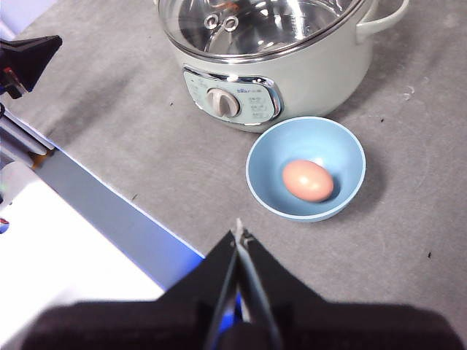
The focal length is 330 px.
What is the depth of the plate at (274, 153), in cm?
34.5
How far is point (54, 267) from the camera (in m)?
0.418
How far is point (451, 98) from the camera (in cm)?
39.0
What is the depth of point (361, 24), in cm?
31.9
